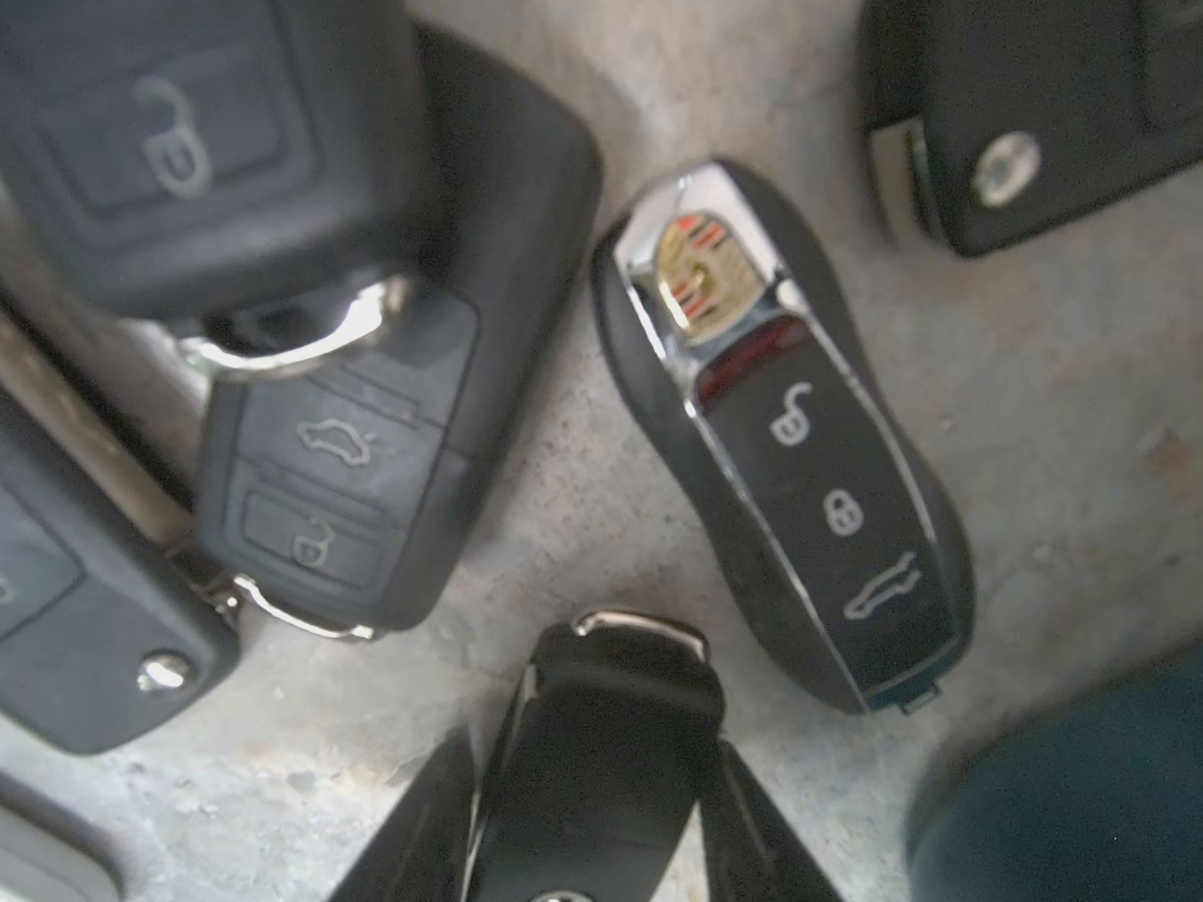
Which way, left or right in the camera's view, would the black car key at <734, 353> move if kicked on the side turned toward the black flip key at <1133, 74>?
left
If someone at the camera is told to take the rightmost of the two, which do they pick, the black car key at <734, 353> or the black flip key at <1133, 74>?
the black flip key
